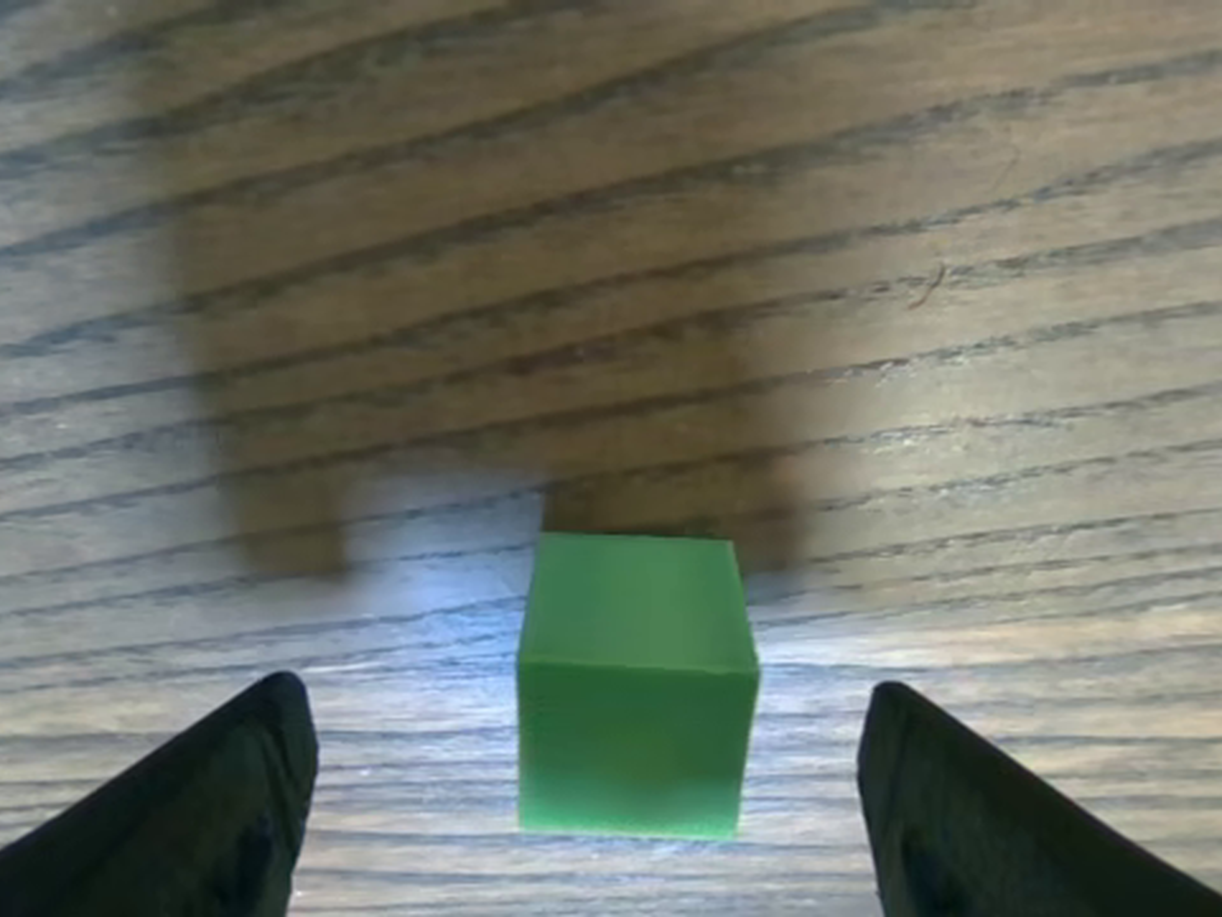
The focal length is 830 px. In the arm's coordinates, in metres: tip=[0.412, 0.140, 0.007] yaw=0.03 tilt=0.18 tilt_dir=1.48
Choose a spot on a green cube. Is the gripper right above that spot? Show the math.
Green cube: pixel (637, 681)
Going straight down, the gripper lands at: (590, 713)
Offset right in the image ≈ 0.006 m
Offset up in the image ≈ 0.010 m
Image right, in the arm's axes = (cos(yaw), sin(yaw)) = (cos(0.03), sin(0.03)) = (1.000, 0.030)
Image up, in the arm's axes = (-sin(yaw), cos(yaw)) = (-0.030, 1.000)
Move = offset right × image right + offset up × image up = 0.006 × (1.000, 0.030) + 0.010 × (-0.030, 1.000) = (0.006, 0.010) m
Target = tip + move = (0.412, 0.140) + (0.006, 0.010) = (0.418, 0.150) m
Distance to move = √(0.006² + 0.010²) = 0.012 m
Lined up (within 0.02 m)? 0.012 < 0.02, so yes
